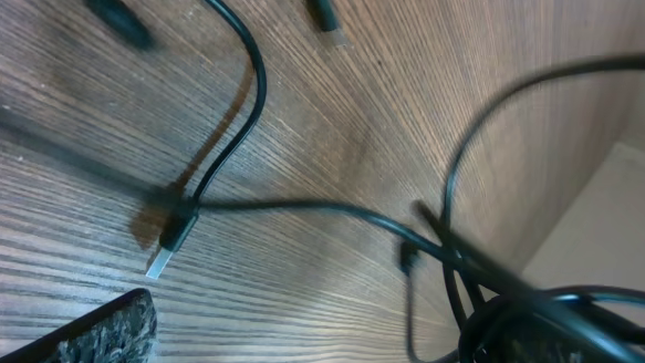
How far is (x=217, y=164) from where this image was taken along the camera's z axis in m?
0.146

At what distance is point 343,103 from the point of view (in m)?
0.176

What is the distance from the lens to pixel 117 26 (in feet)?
0.337

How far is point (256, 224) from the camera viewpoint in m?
0.177

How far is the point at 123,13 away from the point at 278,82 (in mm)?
60

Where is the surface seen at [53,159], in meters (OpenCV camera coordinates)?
(-0.082, -0.007, 0.108)

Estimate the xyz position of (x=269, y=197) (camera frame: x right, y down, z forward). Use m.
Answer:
(-0.026, 0.008, 0.174)

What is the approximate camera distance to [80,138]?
0.360 ft

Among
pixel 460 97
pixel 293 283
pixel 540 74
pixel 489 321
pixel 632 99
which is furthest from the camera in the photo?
pixel 632 99

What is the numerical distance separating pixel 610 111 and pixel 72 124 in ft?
2.280

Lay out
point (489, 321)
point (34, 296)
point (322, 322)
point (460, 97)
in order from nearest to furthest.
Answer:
point (489, 321) → point (34, 296) → point (460, 97) → point (322, 322)

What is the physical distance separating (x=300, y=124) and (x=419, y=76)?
3.31 inches

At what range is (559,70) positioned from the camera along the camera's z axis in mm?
339

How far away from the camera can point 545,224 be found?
2.176 ft

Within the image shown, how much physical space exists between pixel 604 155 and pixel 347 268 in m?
0.727

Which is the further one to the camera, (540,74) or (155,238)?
(540,74)

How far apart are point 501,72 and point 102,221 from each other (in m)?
0.271

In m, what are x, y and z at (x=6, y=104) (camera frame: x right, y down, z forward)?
(-0.084, -0.021, 0.095)

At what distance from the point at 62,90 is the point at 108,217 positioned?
0.047m

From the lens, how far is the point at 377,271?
292 millimetres

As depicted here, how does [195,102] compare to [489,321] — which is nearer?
[489,321]

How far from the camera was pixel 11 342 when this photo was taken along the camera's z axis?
0.126m
